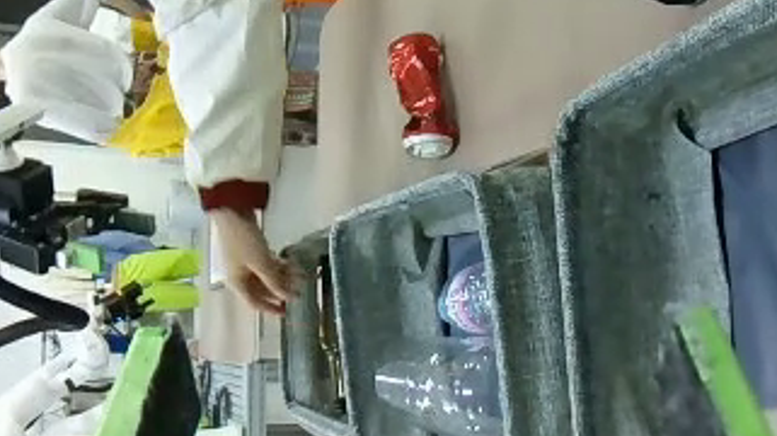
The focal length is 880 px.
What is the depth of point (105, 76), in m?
2.626
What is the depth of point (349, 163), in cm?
114.3
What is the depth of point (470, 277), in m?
0.654
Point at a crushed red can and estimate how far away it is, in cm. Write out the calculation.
Pixel: (415, 59)
Edges: (411, 33), (434, 157)
Apparent span = √((434 − 411)² + (157 − 33)²) = 126 px
Physical span ≈ 12.5 cm
Depth = focal length × physical span / apparent span = 880 × 12.5 / 126 = 87.3 cm
